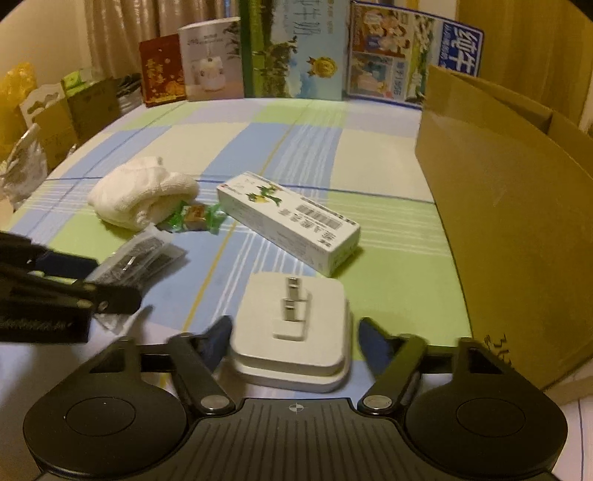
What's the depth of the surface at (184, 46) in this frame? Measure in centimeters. 41.9 cm
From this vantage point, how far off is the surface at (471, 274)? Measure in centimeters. 17.0 cm
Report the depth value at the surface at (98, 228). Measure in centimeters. 23.7 cm
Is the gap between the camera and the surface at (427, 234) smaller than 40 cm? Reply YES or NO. YES
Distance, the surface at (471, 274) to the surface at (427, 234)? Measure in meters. 0.067 m
